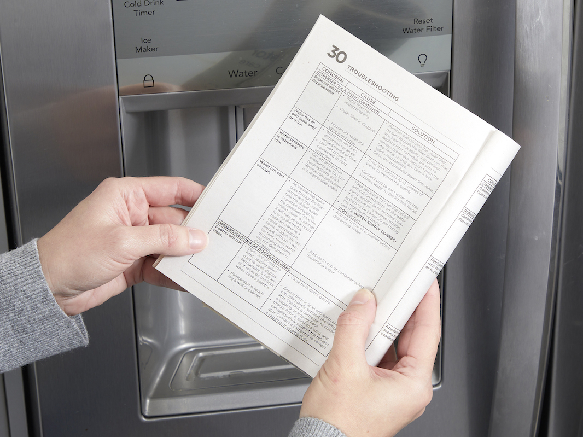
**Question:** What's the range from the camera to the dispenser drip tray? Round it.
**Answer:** Estimated at 48 cm.

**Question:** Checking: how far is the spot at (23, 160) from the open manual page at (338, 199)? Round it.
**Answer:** It's about 23 cm.

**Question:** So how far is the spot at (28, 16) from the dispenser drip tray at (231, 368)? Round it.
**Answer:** The distance is about 33 cm.

